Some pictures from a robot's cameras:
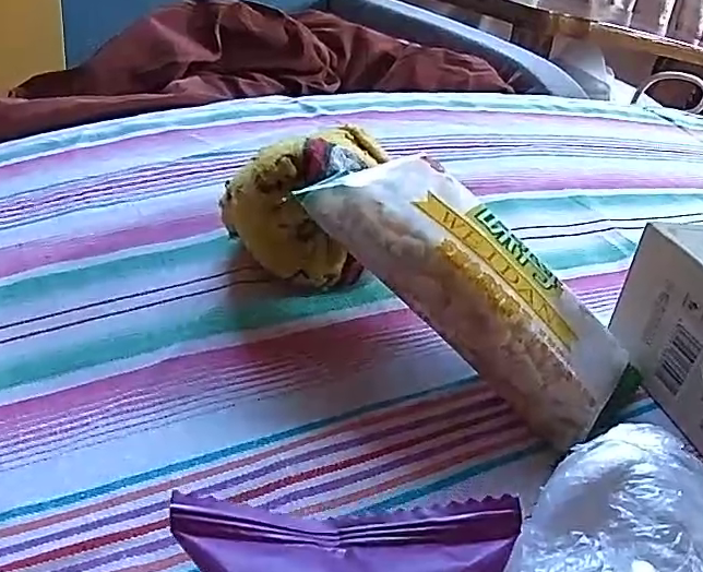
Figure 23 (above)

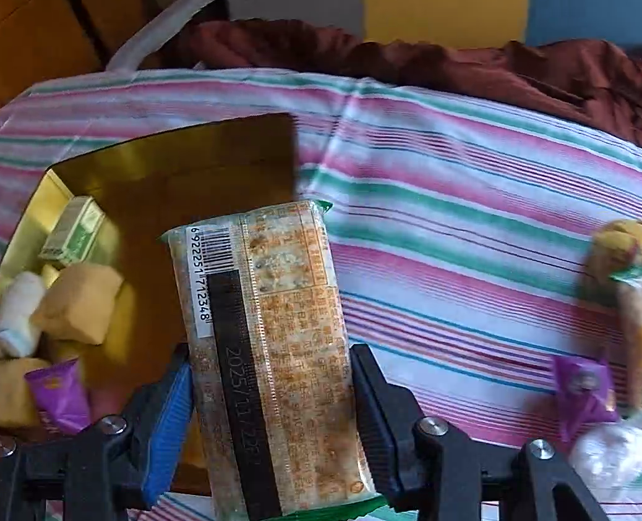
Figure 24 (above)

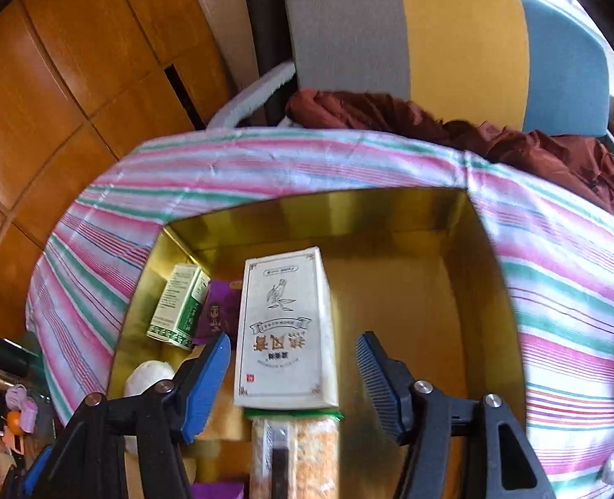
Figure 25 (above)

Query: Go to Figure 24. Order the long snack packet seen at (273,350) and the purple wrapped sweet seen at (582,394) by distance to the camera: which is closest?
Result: The long snack packet
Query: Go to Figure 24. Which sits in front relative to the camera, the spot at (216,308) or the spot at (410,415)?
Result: The spot at (410,415)
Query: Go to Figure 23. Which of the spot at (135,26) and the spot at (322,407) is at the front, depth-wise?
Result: The spot at (322,407)
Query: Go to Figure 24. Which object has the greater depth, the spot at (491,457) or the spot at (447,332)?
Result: The spot at (447,332)
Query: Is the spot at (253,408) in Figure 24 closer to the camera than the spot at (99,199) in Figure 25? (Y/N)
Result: Y
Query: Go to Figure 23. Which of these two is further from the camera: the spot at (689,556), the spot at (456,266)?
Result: The spot at (456,266)
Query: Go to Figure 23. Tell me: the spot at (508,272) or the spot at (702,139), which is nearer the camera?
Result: The spot at (508,272)
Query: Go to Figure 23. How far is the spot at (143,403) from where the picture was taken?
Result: 173 millimetres
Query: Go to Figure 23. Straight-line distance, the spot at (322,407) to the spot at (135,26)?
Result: 459 millimetres
